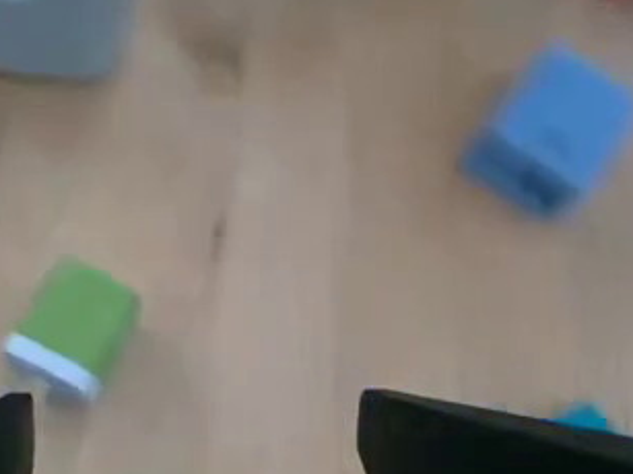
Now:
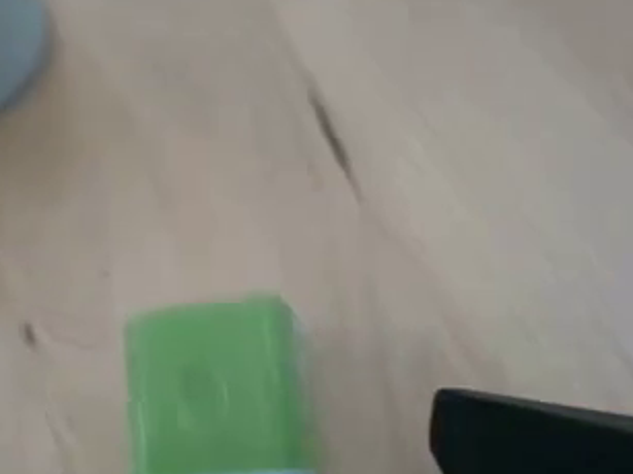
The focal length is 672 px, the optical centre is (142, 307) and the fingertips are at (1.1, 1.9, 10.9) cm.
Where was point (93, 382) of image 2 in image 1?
[12, 270]
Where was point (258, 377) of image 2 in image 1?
[106, 325]
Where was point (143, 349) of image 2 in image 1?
[64, 275]
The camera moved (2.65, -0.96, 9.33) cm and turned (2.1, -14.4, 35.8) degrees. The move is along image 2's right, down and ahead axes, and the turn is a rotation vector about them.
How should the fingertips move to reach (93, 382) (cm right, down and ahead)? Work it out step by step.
Match in image 1: (12, 270)
Lens distortion: small
Corrected for the turn = (12, 270) rotated by (-2.1, 14.4, -35.8) degrees = (182, 324)
Disparity in x = 182 - 93 = 89 px
Pixels from centre = 182 - 142 = 40 px
Depth = (focal length × move right - pixels from centre × move ahead) / disparity = (672 × 2.65 - 40 × 9.33) / 89 = (1780.8 - 373.2) / 89 = 1407.6 / 89 = 15.8 cm
Right of the camera = (x - centre x) × depth / focal length = (93 - 142) × 15.8 / 672 = -1.2 cm
Down from the camera = (y - centre y) × depth / focal length = (382 - 307) × 15.8 / 672 = 1.8 cm
Offset = (right, down, depth) - fingertips = (-1.2, 1.8, 15.8) - (1.1, 1.9, 10.9) = (-2.3, -0.1, 4.9) cm
Would the fingertips close on that exact spot? no
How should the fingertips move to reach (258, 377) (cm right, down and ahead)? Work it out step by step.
Match in image 1: (106, 325)
Lens distortion: small
Corrected for the turn = (106, 325) rotated by (-2.1, 14.4, -35.8) degrees = (291, 315)
Disparity in y = 315 - 377 = -62 px
Pixels from centre = 315 - 307 = 8 px
Depth = (focal length × move down - pixels from centre × move ahead) / disparity = (672 × (-0.96) - 8 × 9.33) / (-62) = (-645.12 - 74.64) / (-62) = -719.76 / (-62) = 11.6 cm
Right of the camera = (x - centre x) × depth / focal length = (258 - 142) × 11.6 / 672 = 2.0 cm
Down from the camera = (y - centre y) × depth / focal length = (377 - 307) × 11.6 / 672 = 1.2 cm
Offset = (right, down, depth) - fingertips = (2.0, 1.2, 11.6) - (1.1, 1.9, 10.9) = (0.9, -0.7, 0.7) cm
Would the fingertips close on that exact spot? maybe
